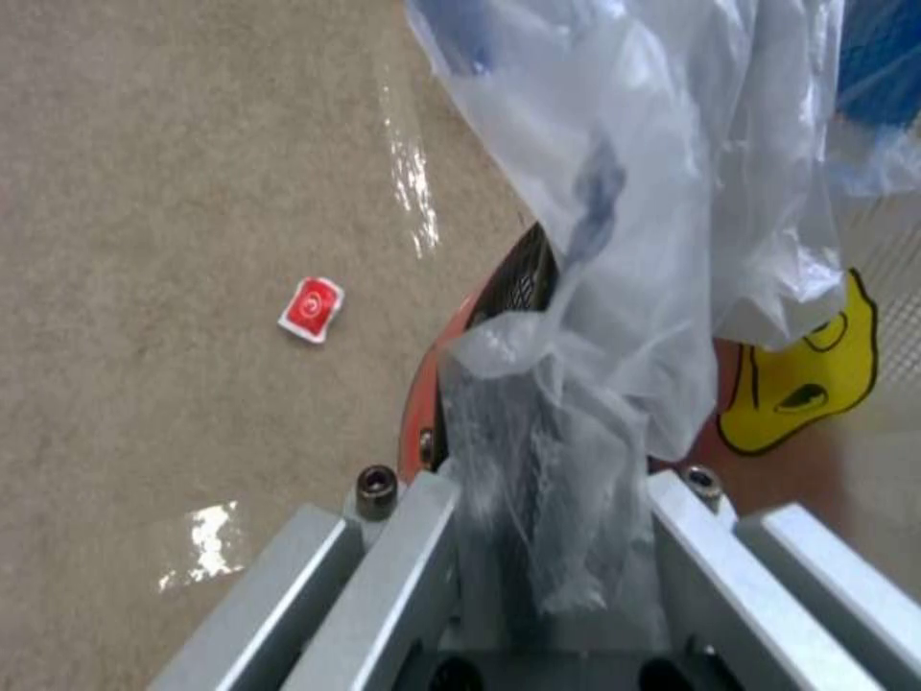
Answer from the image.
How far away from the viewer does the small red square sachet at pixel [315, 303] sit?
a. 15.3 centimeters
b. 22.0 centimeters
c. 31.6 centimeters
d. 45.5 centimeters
d
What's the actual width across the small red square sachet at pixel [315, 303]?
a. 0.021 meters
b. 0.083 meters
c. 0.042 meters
c
